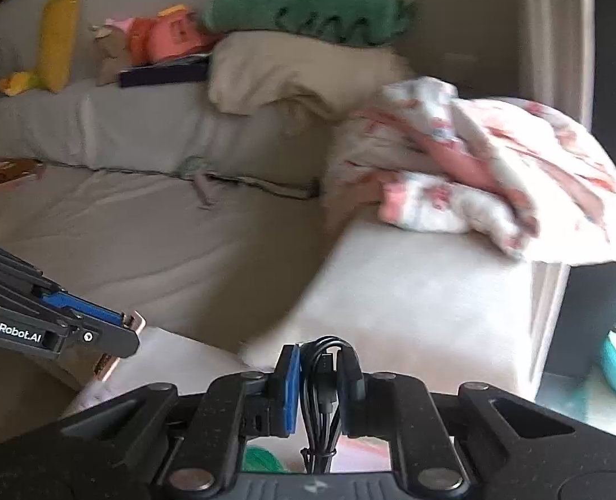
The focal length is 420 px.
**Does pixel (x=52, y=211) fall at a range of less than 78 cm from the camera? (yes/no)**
No.

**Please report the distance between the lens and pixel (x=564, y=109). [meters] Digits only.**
0.605

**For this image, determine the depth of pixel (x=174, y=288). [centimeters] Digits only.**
77.6

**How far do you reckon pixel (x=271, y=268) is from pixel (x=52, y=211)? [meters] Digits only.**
0.771

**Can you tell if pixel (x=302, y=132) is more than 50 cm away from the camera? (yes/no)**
Yes.

